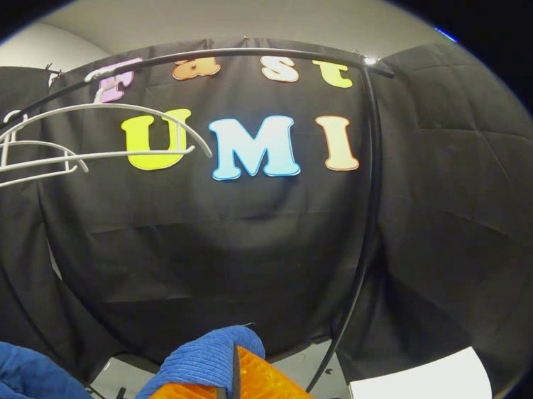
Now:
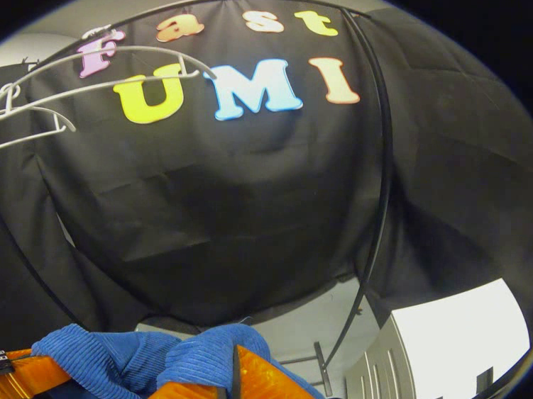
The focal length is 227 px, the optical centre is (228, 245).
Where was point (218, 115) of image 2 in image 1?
[216, 175]
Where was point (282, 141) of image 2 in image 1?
[274, 209]
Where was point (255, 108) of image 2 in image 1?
[253, 171]
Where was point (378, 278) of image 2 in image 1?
[353, 340]
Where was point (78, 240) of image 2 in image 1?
[65, 273]
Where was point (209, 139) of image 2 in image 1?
[203, 198]
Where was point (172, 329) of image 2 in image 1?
[143, 368]
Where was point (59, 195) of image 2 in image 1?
[53, 225]
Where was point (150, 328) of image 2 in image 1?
[121, 363]
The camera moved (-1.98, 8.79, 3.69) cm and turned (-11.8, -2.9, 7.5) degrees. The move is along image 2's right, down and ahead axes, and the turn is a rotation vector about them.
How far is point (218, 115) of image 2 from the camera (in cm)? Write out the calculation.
Match in image 1: (216, 175)
Lens distortion: too large to triangulate
Depth: about 73.2 cm
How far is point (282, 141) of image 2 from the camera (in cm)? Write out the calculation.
Match in image 1: (274, 209)
Lens distortion: too large to triangulate
Depth: about 77.6 cm
